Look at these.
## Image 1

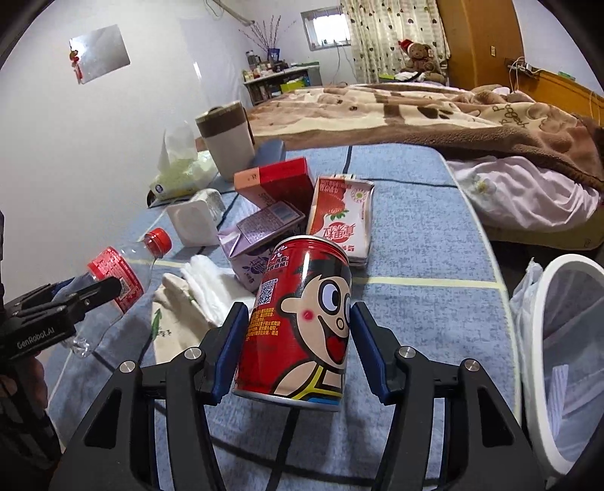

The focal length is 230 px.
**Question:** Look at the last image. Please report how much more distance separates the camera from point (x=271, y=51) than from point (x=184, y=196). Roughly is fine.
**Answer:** Point (x=271, y=51) is farther by 58 inches.

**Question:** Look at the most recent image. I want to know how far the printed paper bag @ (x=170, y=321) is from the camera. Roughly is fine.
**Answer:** 7 inches from the camera.

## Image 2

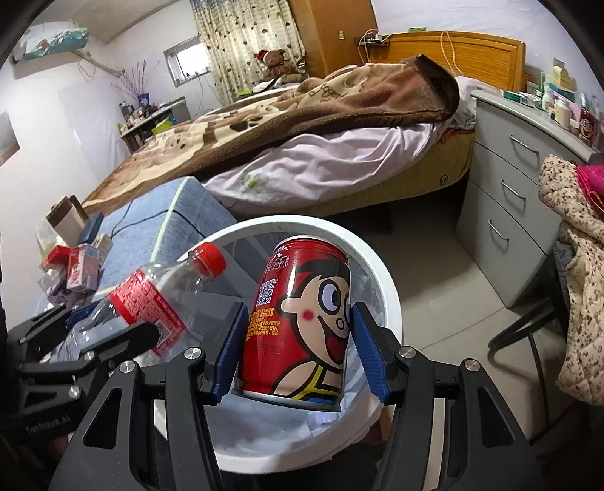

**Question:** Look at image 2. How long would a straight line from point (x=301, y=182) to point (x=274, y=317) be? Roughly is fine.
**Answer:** My estimate is 19 inches.

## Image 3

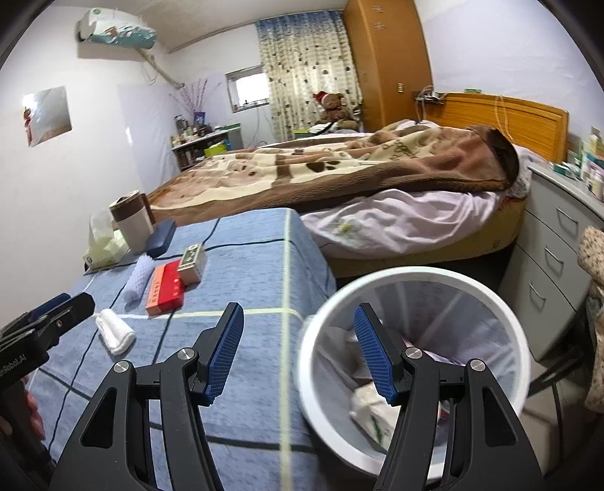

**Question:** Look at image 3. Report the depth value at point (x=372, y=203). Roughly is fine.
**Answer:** That's 23 inches.

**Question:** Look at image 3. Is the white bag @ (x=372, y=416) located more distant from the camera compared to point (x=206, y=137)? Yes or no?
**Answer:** No.

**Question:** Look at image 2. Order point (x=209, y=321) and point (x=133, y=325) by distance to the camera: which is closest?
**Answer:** Point (x=133, y=325), I think.

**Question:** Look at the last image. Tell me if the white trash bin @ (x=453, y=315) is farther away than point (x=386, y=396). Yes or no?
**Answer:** Yes.

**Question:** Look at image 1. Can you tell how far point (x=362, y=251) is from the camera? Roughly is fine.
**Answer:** Looks like 6 inches.

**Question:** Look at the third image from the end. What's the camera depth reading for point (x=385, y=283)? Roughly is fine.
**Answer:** 7 inches from the camera.

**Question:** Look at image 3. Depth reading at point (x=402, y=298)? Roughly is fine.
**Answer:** About 11 inches from the camera.

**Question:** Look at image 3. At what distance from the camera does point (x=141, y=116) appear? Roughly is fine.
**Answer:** 62 inches or so.

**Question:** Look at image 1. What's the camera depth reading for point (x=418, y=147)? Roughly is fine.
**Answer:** Depth: 13 inches.

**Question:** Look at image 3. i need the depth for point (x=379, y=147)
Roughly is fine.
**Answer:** It's 35 inches away.

